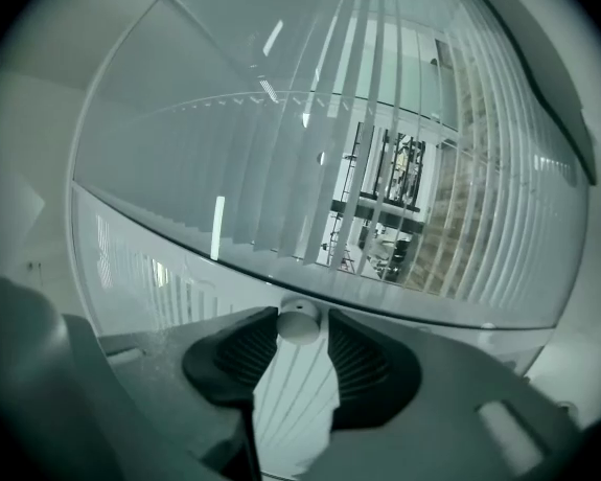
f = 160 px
The distance from the camera to the point at 160,260 comes out to 139 millimetres.
The camera sees the point at 182,318 at a depth of 195 millimetres.
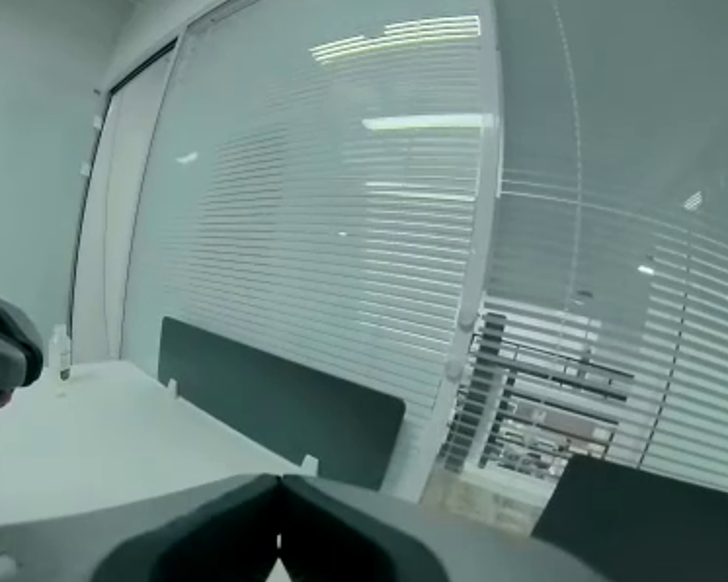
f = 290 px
The distance from the camera to the point at 98,469 comes out to 342 millimetres.
The camera sees the point at 221,444 at a depth of 583 millimetres.
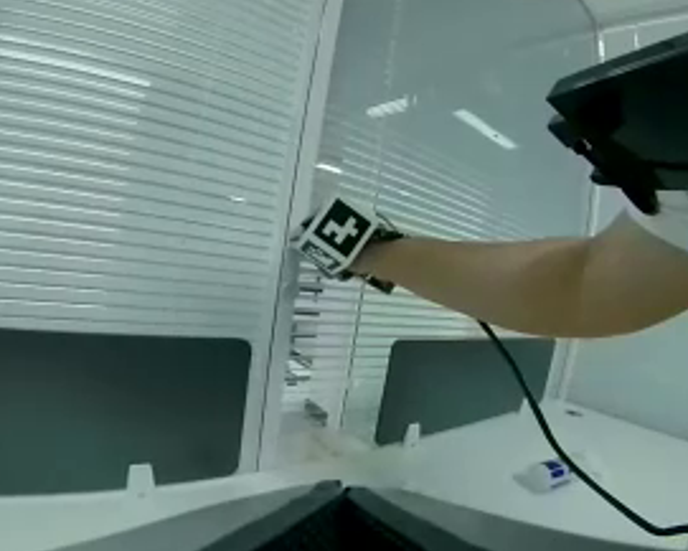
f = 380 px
The distance from the camera to the point at 651,8 comes out to 1125 millimetres.
The camera sees the point at 615,427 at a depth of 1041 millimetres.
